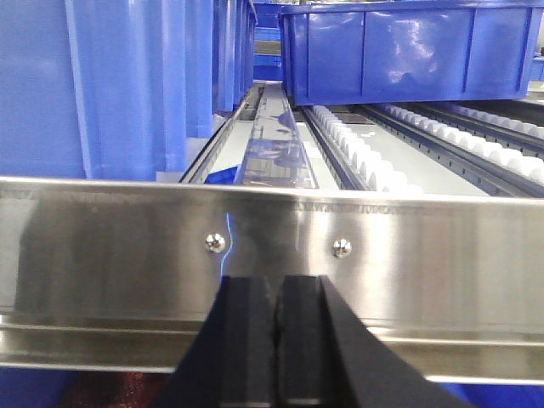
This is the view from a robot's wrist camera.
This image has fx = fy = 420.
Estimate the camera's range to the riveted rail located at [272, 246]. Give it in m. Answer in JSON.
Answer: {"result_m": 0.194}
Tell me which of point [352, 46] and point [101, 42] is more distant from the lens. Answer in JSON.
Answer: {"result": "point [352, 46]"}
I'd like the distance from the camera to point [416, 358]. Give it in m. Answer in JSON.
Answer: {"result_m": 0.207}
